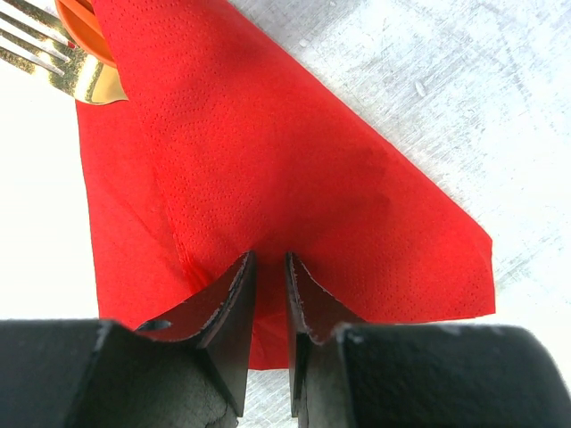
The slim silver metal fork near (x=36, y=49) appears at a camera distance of 5 inches.
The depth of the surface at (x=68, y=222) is 6 inches.
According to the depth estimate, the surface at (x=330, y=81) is 6 inches from the camera.
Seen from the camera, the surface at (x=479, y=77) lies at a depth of 6 inches.
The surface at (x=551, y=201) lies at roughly 6 inches from the camera.
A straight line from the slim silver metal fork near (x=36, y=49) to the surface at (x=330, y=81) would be 5 inches long.
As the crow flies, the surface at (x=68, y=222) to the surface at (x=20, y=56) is 3 inches.
